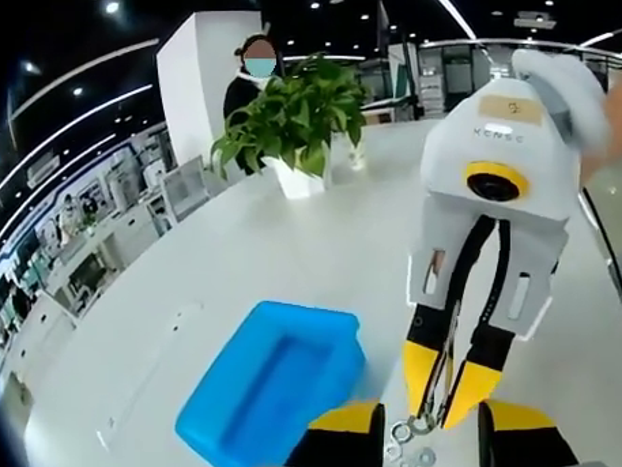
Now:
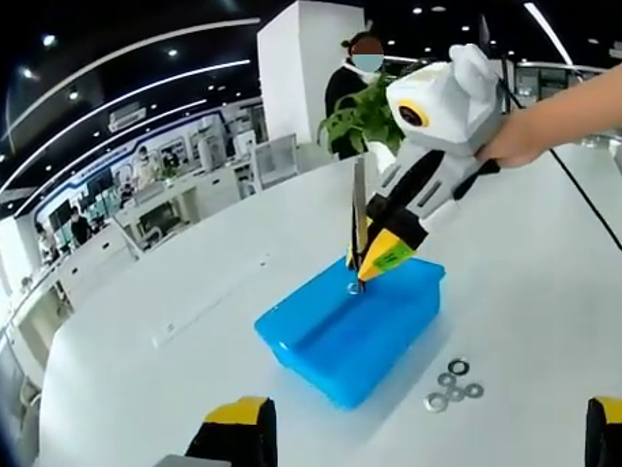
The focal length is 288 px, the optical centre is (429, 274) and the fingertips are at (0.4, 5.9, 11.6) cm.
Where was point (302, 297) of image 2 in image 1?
[219, 373]
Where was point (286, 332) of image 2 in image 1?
[209, 423]
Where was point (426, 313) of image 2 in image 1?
[348, 376]
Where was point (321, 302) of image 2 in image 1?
[239, 377]
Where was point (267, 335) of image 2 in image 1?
[190, 434]
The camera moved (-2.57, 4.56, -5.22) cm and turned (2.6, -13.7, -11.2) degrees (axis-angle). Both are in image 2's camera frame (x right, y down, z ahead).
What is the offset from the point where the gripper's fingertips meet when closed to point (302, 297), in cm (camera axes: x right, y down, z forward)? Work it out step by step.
In image 1: (219, 373)
Lens distortion: too large to triangulate
Estimated depth ≈ 28.1 cm
Right of the camera ≈ -13.2 cm
Down from the camera ≈ 2.4 cm
From the fingertips = (right, down, depth) − fingertips = (-13.2, 2.4, 28.1) − (0.4, 5.9, 11.6) = (-13.6, -3.5, 16.5) cm
Between the fingers? no
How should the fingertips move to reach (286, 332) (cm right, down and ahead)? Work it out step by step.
In image 1: (209, 423)
Lens distortion: too large to triangulate
Estimated depth ≈ 26.6 cm
Right of the camera ≈ -14.6 cm
Down from the camera ≈ 6.0 cm
From the fingertips = (right, down, depth) − fingertips = (-14.6, 6.0, 26.6) − (0.4, 5.9, 11.6) = (-15.0, 0.1, 15.0) cm
Between the fingers? no
